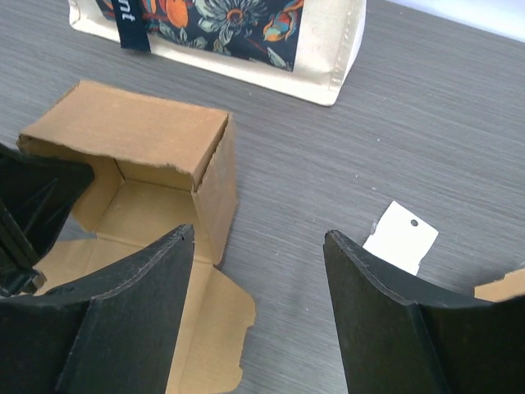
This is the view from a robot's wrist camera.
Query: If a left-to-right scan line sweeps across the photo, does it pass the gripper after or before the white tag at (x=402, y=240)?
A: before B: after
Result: A: before
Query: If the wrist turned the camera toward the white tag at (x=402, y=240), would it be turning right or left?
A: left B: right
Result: B: right
